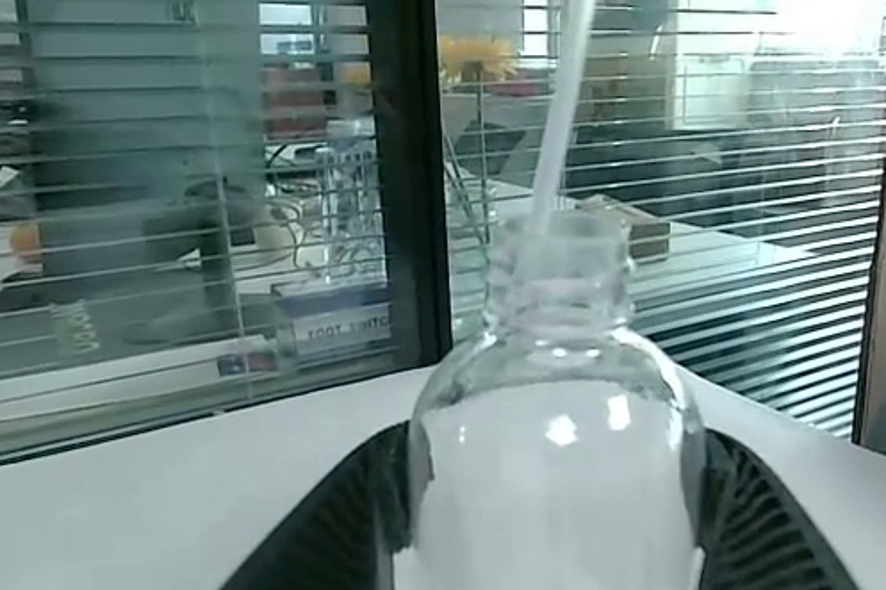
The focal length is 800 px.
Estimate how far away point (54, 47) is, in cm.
66.0
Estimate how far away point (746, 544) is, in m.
0.10
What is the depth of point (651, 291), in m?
1.04
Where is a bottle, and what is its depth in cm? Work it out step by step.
Location: (555, 451)
Edge pixels: (410, 487), (699, 487)
Size in the image = 699 - 410 = 289 px
Physical size ≈ 4.4 cm
Depth = focal length × physical size / size in the image = 800 × 4.4 / 289 = 12.2 cm
